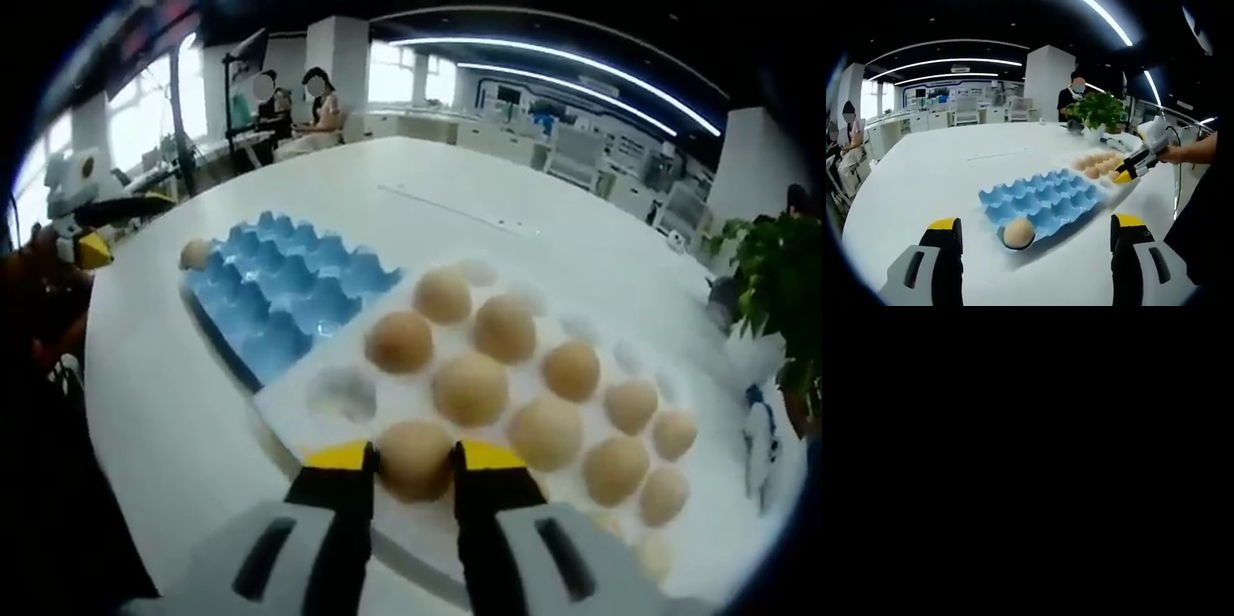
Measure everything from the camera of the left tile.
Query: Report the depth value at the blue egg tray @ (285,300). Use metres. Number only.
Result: 0.180
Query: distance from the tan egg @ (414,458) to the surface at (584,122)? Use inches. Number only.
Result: 308.7
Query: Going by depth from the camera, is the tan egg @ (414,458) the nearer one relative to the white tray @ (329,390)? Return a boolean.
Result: true
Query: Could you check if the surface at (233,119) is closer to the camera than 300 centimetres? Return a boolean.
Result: true
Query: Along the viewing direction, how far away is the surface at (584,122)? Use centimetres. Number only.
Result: 439.1
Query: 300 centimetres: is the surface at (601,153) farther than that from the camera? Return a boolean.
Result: false
